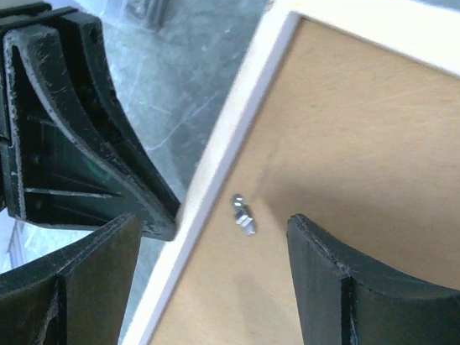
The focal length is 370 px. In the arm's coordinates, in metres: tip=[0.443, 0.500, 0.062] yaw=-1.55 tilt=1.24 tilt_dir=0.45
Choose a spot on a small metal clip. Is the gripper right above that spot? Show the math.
Small metal clip: at (244, 221)
Going straight down, the gripper lands at: (268, 223)
Gap right in the image: about -0.015 m
Gap up in the image: about 0.001 m
Image right, in the arm's axes = (cos(yaw), sin(yaw)) = (cos(-1.55), sin(-1.55)) = (0.021, -1.000)
Image up, in the arm's axes = (-sin(yaw), cos(yaw)) = (1.000, 0.021)
Move = gap right * image right + gap up * image up = -0.015 * (0.021, -1.000) + 0.001 * (1.000, 0.021) = (0.001, 0.015) m
New position = tip + move = (0.443, 0.500) + (0.001, 0.015) = (0.444, 0.515) m
Length of the move = sqrt(0.001^2 + 0.015^2) = 0.015 m
Lined up (within 0.02 m)? 0.015 < 0.02, so yes
